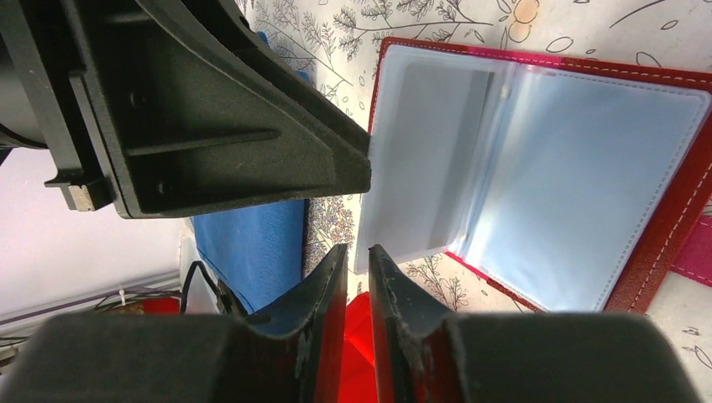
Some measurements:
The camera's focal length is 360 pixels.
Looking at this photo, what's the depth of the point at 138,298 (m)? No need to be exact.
0.73 m

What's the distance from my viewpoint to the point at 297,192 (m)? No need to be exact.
0.13 m

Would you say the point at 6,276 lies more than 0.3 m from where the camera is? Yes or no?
Yes

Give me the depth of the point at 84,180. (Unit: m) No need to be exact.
0.12 m

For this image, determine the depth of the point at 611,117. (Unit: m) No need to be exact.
0.13 m

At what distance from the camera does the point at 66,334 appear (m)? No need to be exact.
0.03 m

